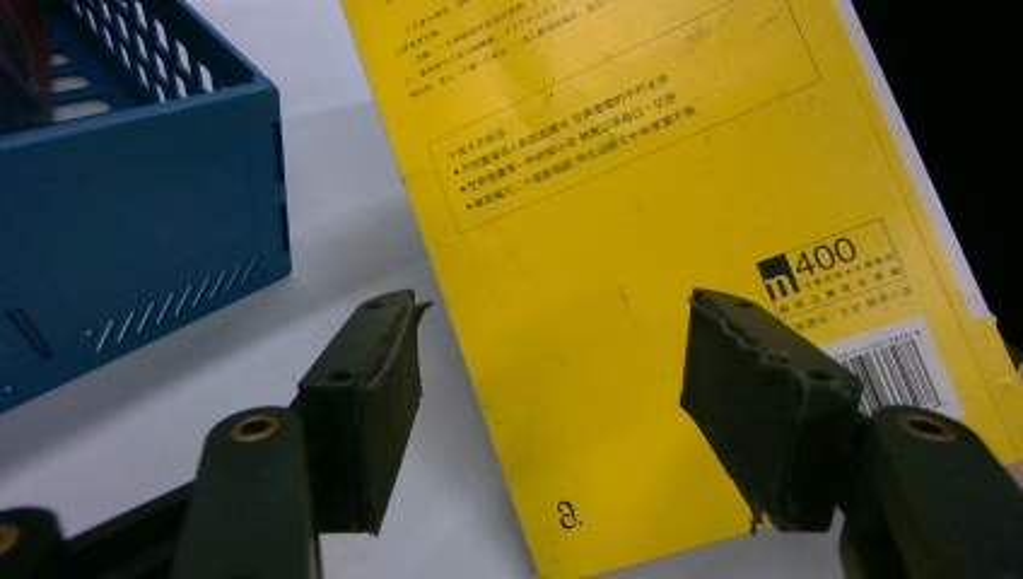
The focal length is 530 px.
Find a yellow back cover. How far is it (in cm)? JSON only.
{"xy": [640, 218], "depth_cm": 16.8}
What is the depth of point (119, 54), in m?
0.251
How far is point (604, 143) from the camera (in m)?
0.171
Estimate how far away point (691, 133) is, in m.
0.165
